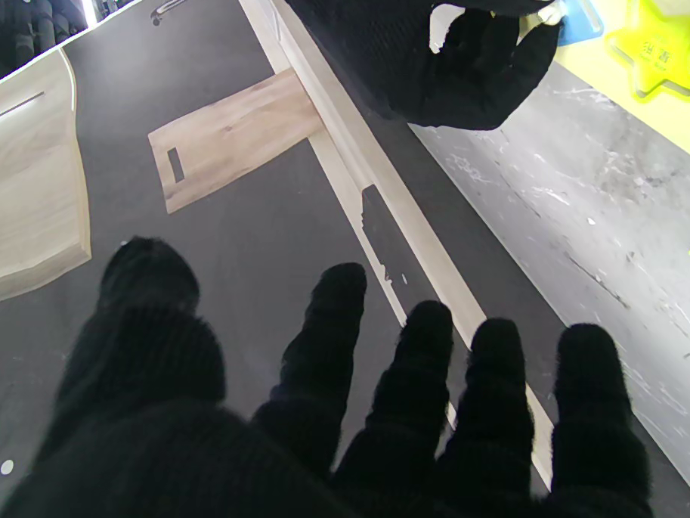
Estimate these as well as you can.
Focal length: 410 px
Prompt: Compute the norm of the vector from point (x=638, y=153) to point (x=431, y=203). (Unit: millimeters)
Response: Close to 376 millimeters.

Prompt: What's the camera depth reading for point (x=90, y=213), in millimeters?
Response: 720 millimeters from the camera.

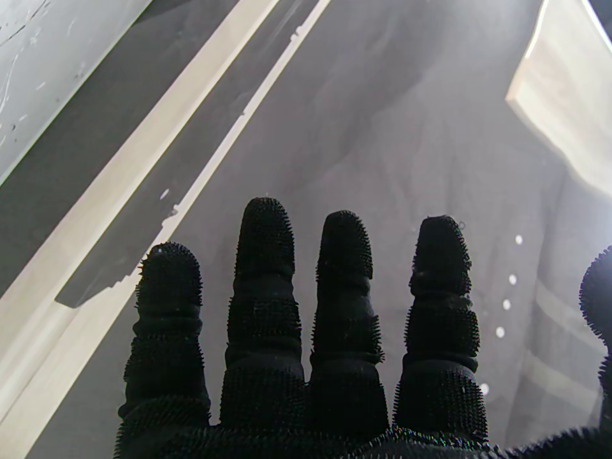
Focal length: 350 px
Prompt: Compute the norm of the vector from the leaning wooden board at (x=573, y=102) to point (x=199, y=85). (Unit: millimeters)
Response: Close to 915 millimeters.

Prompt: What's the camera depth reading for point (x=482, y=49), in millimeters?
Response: 707 millimeters from the camera.

